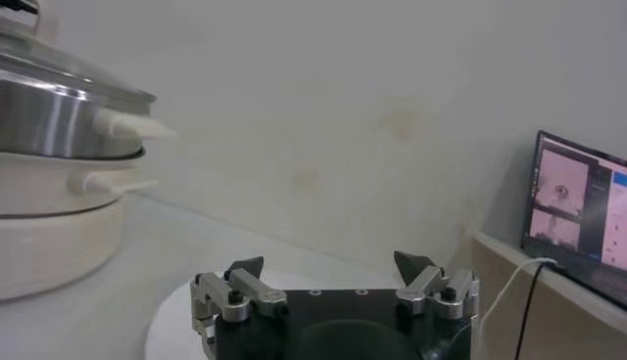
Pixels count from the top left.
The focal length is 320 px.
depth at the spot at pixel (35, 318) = 30cm
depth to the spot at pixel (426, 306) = 15cm
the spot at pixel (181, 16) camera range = 64cm
